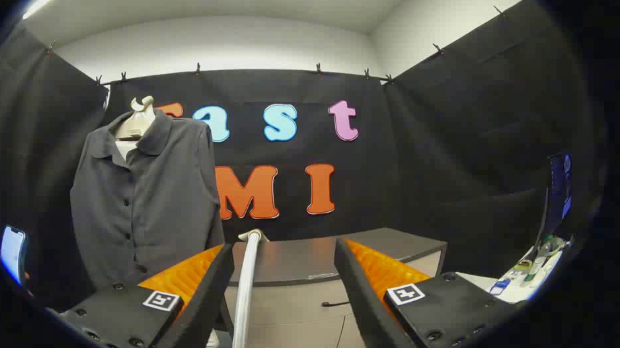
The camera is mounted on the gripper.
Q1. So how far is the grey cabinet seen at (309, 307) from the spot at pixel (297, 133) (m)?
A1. 1.04 m

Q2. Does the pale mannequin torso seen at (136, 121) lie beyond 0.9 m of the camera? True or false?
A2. False

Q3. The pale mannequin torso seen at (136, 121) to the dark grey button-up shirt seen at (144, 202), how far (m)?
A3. 0.27 m

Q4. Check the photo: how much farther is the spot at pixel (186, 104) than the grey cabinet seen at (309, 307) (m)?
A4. 0.69 m

